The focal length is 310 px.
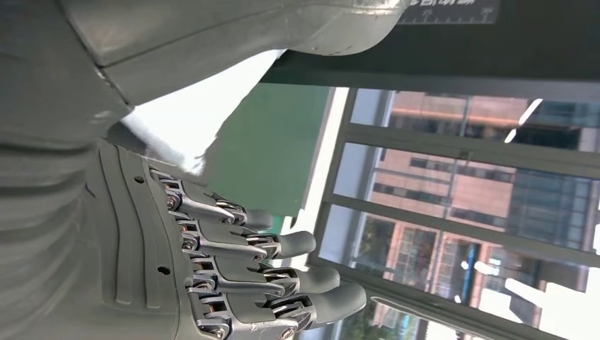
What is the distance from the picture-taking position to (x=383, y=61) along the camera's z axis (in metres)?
0.275

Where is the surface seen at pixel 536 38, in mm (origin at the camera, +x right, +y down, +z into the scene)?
(180, -102, 228)

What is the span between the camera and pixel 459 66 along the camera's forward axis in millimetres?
248

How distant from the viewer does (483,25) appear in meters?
0.245

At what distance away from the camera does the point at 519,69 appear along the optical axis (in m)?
0.230

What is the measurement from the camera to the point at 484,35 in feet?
0.799

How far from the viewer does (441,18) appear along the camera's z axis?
0.854 feet

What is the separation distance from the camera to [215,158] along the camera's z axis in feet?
1.276

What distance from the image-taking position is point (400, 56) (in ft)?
0.882

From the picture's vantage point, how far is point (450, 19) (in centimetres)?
25.7

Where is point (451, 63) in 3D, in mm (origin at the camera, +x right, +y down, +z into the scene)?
(126, -91, 251)

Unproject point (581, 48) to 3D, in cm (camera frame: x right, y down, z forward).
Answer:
(20.2, -9.0, 21.7)
